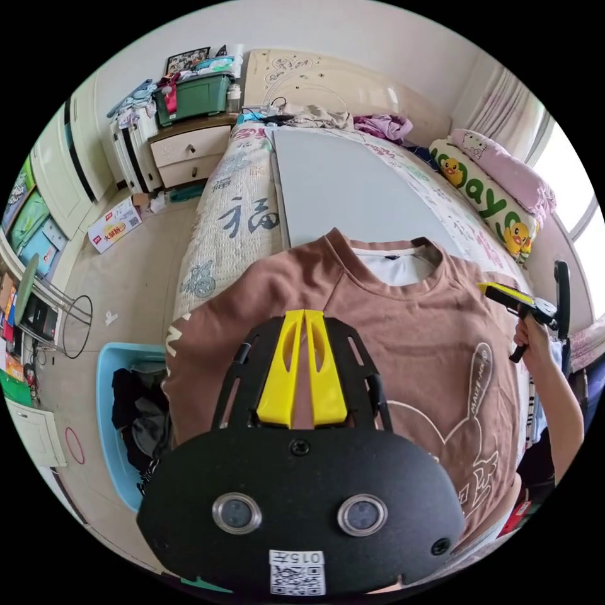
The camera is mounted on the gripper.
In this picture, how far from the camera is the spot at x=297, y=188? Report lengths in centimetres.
I'd estimate 33.7 centimetres.
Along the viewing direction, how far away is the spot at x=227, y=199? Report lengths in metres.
Close to 0.319 metres.
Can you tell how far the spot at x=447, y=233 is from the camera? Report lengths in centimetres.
About 39.1 centimetres.
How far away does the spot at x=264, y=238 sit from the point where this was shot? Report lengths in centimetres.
Approximately 27.3 centimetres.
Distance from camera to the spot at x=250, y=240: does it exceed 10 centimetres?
Yes.
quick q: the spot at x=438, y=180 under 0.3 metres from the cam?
No.
